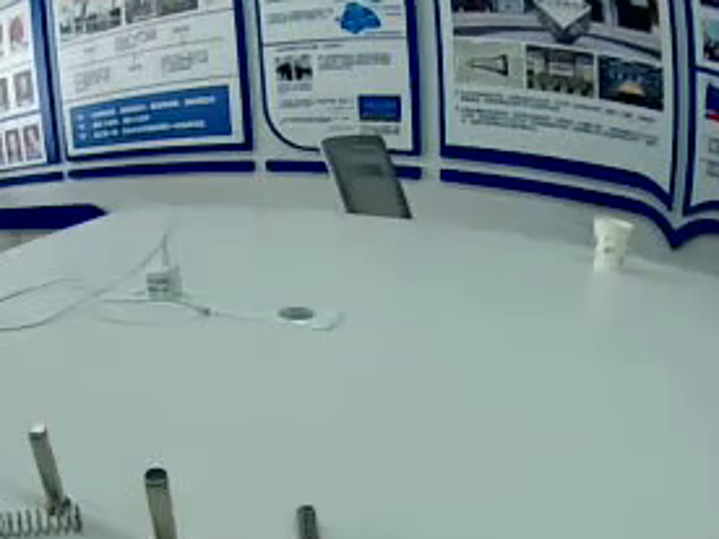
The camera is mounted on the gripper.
The point at [342, 477] nearer to the lens than the point at [29, 360]?
a: Yes
b: No
a
Find the depth of the point at [603, 326].
a: 2179 millimetres
b: 620 millimetres
c: 1433 millimetres
d: 943 millimetres
b
I'm trying to figure out if the point at [42, 128] or the point at [155, 368] is closer to the camera. Which?
a: the point at [155, 368]
b: the point at [42, 128]
a
Give the depth of the point at [188, 469] relative to the camera.
a: 607 millimetres
b: 318 millimetres
c: 1156 millimetres
d: 167 millimetres
b
